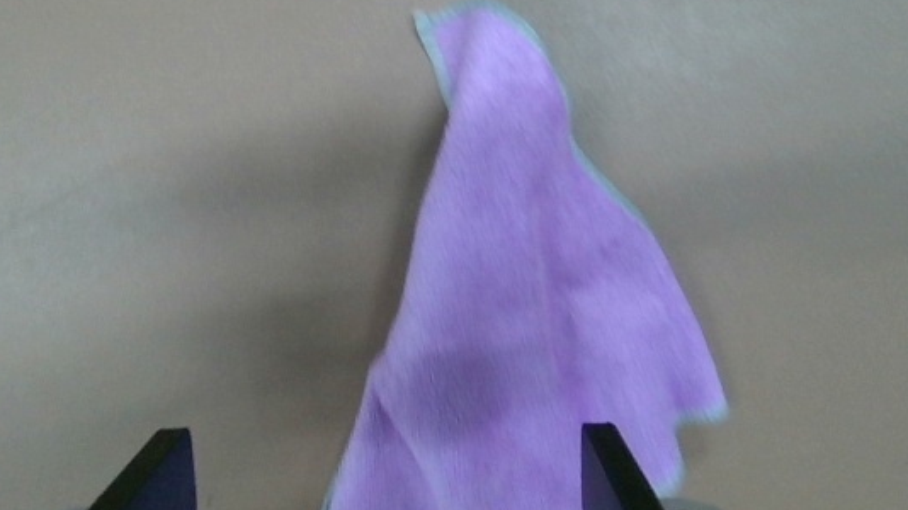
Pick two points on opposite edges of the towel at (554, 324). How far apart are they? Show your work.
Physical size ≈ 12.6 cm
Edge pixels: (403, 295), (710, 355)
Size in the image = √((710 - 403)² + (355 - 295)²) = 313 px
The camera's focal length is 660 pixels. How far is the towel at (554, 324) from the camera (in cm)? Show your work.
Distance from the camera = focal length · physical size / size in the image = 660 · 12.6 / 313 = 26.6 cm
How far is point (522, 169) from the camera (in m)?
0.249
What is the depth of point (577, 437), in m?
0.268
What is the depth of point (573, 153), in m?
0.258
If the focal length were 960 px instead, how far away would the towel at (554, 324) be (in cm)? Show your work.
Distance from the camera = focal length · physical size / size in the image = 960 · 12.6 / 313 = 38.6 cm
